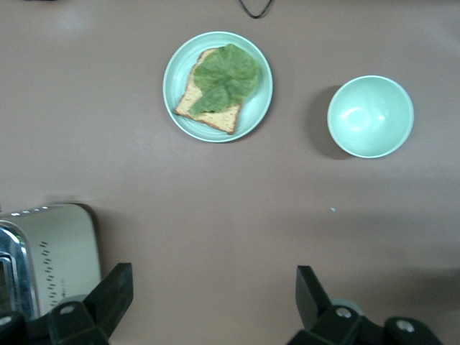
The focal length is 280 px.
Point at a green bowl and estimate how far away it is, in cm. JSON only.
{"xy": [371, 109], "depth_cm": 49.2}
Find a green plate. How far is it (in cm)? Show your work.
Position in the image: (256, 104)
Edges: (218, 31), (218, 141)
Apparent size = 141 − 31 = 110 px
Actual size ≈ 20.0 cm
Depth = focal length × actual size / apparent size = 280 × 20.0 / 110 = 50.9 cm
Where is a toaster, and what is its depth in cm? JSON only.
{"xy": [50, 266], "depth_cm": 42.8}
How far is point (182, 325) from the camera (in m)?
0.560
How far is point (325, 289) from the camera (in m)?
0.529
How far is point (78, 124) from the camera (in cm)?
55.8
